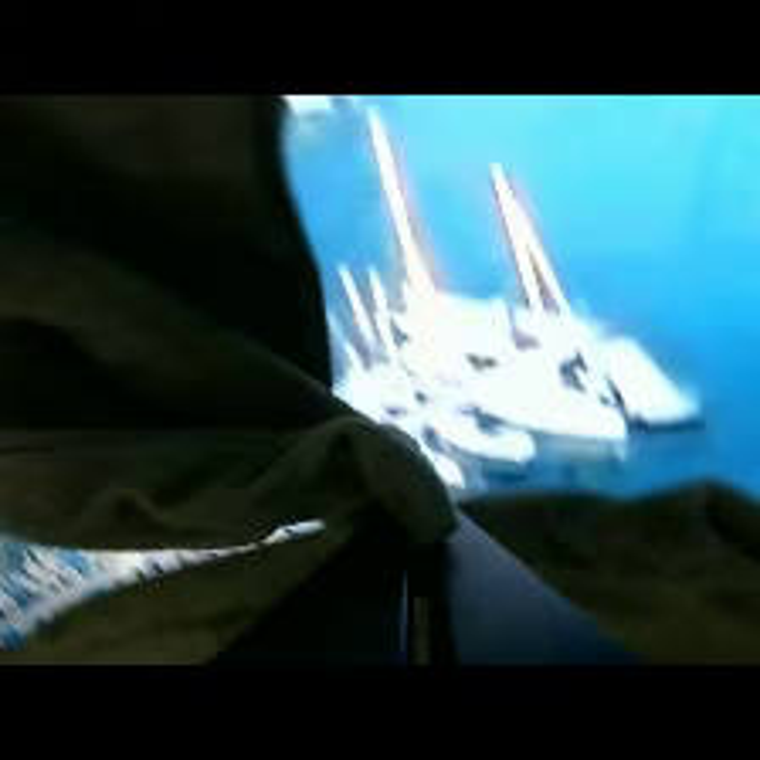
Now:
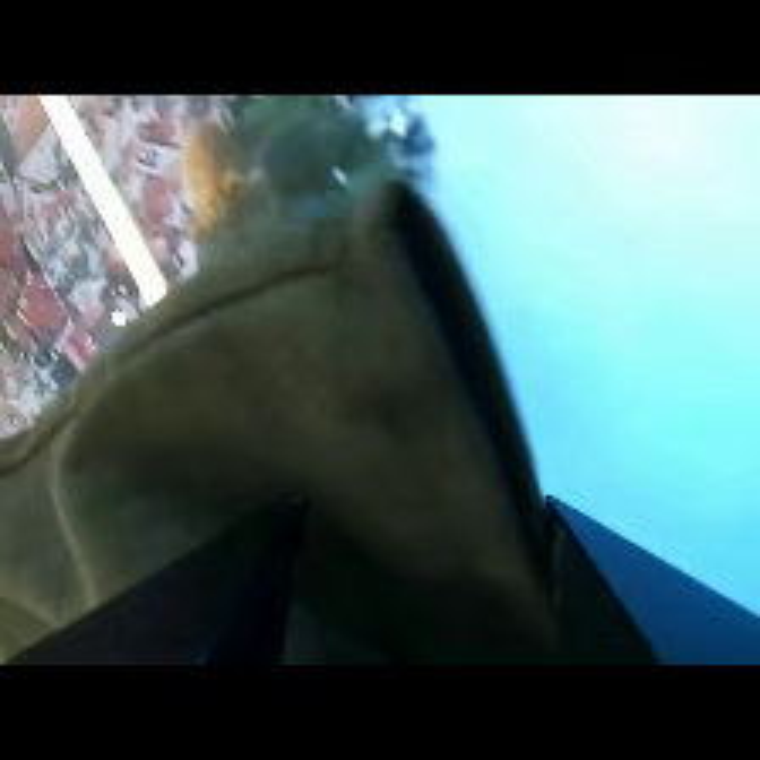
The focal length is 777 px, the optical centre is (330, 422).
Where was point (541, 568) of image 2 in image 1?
moved
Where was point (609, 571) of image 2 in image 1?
on the gripper
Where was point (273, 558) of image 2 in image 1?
on the gripper
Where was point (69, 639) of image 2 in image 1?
on the gripper
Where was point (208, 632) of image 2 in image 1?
on the gripper
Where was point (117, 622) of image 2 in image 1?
on the gripper
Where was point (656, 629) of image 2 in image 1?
on the gripper
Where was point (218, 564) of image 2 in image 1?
on the gripper
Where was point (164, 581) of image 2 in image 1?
on the gripper
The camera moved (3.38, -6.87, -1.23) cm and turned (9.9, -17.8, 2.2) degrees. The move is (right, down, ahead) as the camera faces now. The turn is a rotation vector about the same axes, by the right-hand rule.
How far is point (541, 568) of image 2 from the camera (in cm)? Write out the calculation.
Match in image 1: it moved, so can't triangulate
Depth ~ 15.1 cm
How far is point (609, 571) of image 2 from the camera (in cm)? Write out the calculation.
Match in image 1: it moves with the camera, so can't triangulate
Depth ~ 12.8 cm
